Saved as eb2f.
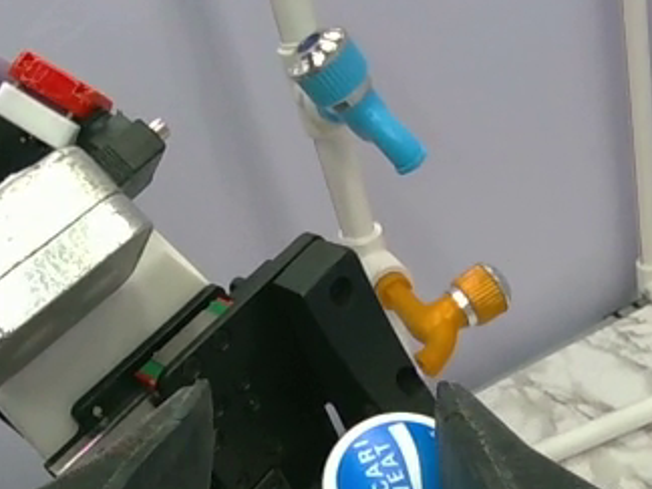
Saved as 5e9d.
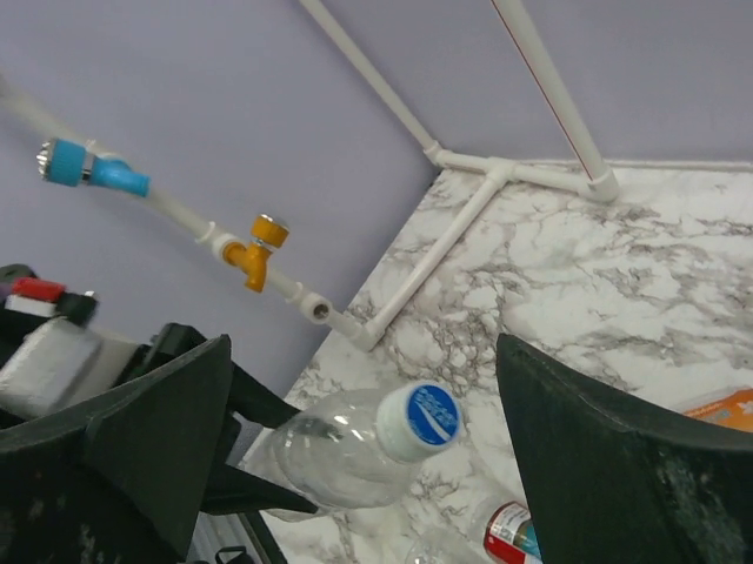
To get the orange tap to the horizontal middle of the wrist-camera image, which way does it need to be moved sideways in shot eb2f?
left
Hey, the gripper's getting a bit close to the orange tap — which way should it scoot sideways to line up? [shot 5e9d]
left
